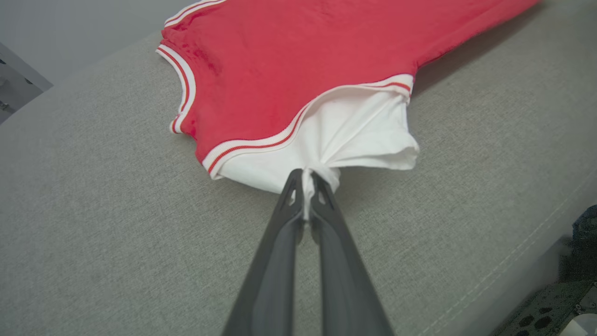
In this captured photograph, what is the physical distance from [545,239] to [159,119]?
1.126 ft

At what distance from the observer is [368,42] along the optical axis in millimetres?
231

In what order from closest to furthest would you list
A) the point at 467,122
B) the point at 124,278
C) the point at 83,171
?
the point at 124,278 → the point at 467,122 → the point at 83,171

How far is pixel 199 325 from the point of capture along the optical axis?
143mm

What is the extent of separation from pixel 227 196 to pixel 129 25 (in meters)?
0.583

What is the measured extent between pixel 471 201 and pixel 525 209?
41 mm

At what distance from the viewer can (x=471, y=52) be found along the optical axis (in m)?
0.218

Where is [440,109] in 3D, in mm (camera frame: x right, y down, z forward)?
(125, -44, 195)

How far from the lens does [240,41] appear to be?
25.2cm

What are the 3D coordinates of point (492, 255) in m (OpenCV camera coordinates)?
(0.135, 0.066, 0.151)

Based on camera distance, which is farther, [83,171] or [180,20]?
[180,20]

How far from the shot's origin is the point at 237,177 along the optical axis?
14.9 centimetres

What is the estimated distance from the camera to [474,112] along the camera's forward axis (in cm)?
19.2

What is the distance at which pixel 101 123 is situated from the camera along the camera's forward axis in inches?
9.39

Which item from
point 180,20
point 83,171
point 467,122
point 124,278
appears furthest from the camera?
point 180,20

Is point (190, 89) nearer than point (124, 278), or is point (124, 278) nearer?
point (124, 278)

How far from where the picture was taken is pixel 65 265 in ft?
0.553

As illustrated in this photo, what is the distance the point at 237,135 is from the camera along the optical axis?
0.180 meters

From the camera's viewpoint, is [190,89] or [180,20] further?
[180,20]

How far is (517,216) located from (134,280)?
28.2 centimetres

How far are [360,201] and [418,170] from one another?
0.174 ft

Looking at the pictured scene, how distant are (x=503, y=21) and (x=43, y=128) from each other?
54.1 cm

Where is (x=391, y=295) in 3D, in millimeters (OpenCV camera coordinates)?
(60, 87, 142)
